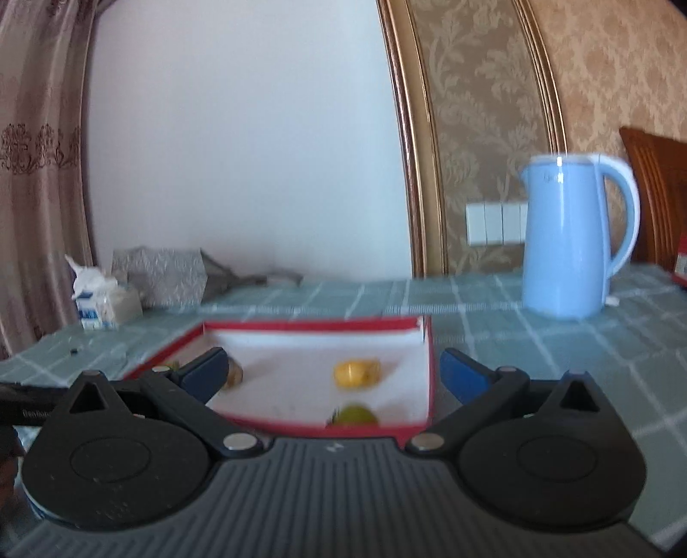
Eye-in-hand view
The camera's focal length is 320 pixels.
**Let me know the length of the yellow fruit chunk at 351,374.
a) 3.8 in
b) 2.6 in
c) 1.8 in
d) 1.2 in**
c

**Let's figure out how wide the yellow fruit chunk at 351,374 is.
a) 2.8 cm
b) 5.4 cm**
a

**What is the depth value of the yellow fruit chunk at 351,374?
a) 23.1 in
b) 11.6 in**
b

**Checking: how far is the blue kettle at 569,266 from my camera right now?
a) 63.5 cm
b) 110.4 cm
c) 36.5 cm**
c

